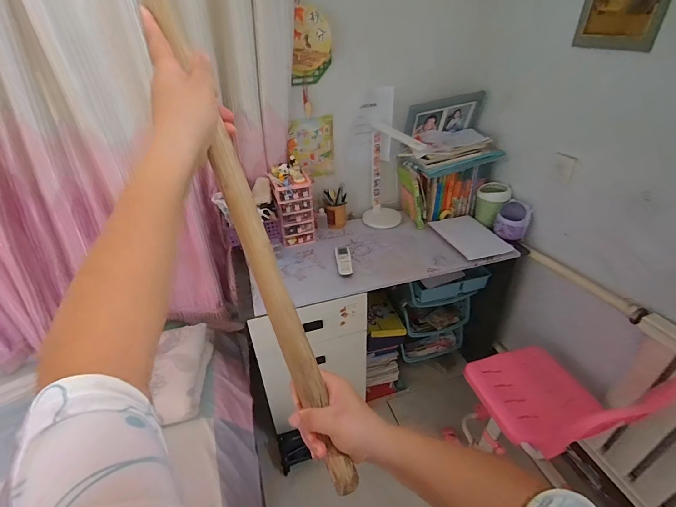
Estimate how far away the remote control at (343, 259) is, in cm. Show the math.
Edges: (341, 246), (345, 276)
True size across the line of sight ≈ 11.7 cm
Apparent size = √((345 - 341)² + (276 - 246)²) = 30 px
Focal length ≈ 340 px
Depth = focal length × true size / apparent size = 340 × 11.7 / 30 = 132.6 cm
